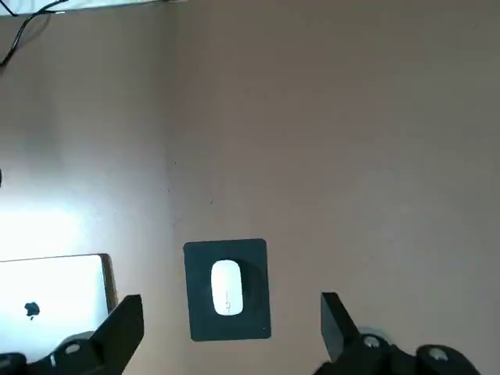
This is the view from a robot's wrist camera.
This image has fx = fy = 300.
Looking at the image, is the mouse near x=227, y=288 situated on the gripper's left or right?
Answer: left
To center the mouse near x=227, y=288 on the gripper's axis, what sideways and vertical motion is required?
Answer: left: 38 mm / down: 185 mm
